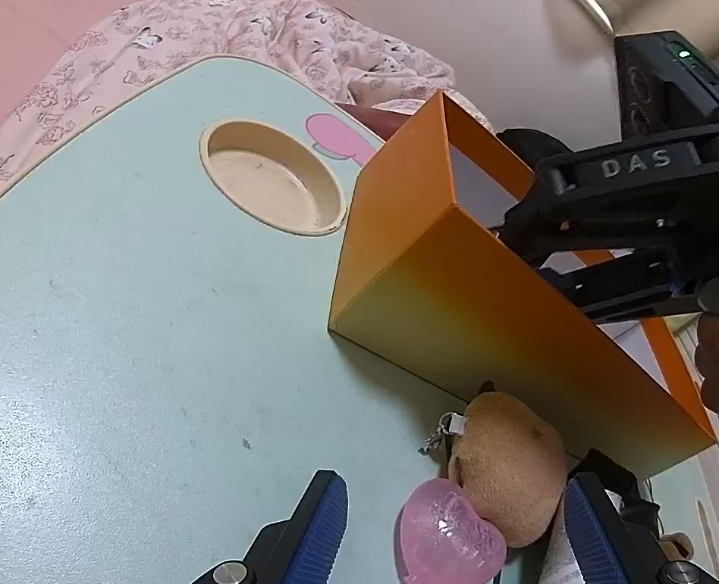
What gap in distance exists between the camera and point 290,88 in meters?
0.287

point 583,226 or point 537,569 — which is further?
point 537,569

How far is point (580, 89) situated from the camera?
1231 mm

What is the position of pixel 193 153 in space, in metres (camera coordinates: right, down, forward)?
(-0.074, -0.061, 0.189)

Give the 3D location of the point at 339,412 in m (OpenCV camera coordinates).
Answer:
(-0.007, 0.040, 0.153)

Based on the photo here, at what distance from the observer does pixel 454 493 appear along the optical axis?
0.461ft

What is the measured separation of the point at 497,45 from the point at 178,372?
139.2 cm

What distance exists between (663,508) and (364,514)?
0.289 metres

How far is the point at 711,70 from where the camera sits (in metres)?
0.123

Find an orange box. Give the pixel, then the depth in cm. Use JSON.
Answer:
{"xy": [501, 304], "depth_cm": 15.7}

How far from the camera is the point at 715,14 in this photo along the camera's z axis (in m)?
0.901

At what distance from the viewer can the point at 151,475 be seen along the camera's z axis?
10.1cm

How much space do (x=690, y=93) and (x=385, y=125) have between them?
266 millimetres

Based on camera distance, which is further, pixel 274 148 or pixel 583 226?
pixel 274 148

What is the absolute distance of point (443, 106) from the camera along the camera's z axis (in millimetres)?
222

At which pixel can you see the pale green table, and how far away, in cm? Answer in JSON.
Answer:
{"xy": [76, 341], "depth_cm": 11.0}

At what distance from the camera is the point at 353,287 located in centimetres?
17.1

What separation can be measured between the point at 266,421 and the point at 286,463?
0.014 meters

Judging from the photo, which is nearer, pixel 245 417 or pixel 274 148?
pixel 245 417

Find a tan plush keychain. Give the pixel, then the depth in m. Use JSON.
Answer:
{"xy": [509, 470], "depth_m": 0.145}
